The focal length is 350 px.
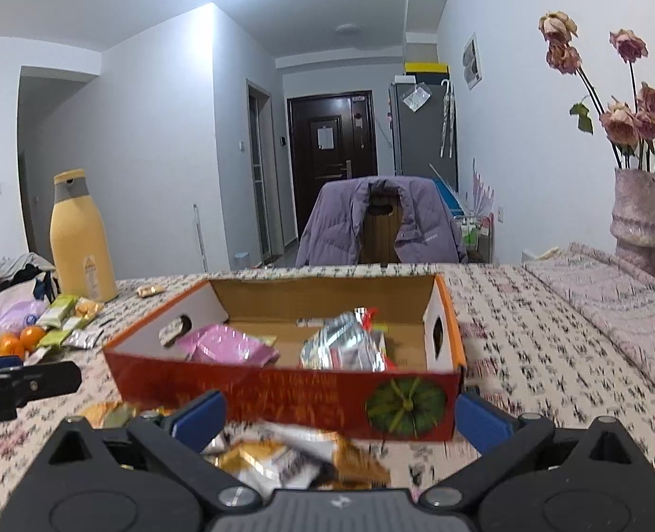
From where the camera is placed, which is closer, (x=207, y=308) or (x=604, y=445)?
(x=604, y=445)

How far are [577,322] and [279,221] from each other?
4054mm

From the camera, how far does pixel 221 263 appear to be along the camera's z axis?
2936mm

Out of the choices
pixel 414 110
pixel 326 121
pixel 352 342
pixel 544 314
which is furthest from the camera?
pixel 326 121

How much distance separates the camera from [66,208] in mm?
594

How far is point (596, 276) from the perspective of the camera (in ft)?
1.74

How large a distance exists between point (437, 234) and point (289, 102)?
4.09m

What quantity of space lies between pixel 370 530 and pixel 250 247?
137.44 inches

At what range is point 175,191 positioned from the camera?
281.6 cm

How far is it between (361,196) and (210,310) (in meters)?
0.89

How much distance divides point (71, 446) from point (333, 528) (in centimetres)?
6.9

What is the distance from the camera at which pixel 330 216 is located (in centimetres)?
129.5

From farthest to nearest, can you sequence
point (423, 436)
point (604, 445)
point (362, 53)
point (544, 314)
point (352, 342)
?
1. point (362, 53)
2. point (544, 314)
3. point (352, 342)
4. point (423, 436)
5. point (604, 445)

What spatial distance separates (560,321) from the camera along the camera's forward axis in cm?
41.1

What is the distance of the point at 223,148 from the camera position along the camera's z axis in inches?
112.01

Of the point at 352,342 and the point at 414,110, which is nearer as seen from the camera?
the point at 352,342

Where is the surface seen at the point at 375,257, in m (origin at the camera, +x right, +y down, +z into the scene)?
(0.176, -0.034, 1.301)

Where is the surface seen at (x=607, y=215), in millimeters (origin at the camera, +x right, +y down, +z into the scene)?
(784, -173, 759)

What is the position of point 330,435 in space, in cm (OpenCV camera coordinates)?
(0.1, 10.1, 19.3)

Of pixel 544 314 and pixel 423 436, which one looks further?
pixel 544 314

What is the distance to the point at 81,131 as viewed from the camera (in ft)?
9.05

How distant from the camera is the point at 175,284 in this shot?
754mm

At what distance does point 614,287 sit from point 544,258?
0.31m
